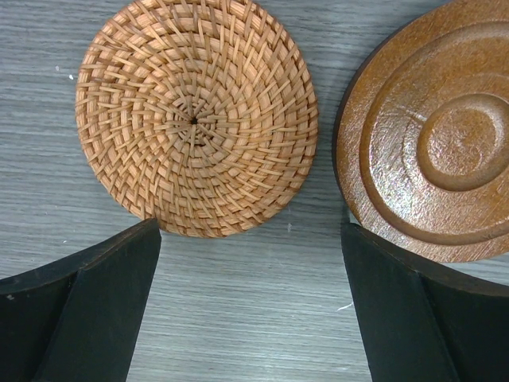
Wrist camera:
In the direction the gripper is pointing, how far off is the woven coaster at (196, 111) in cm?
2.8
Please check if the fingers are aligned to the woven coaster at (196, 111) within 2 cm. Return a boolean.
false
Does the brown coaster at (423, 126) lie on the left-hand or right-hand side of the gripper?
right
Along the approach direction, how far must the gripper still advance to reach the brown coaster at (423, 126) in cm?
2.0
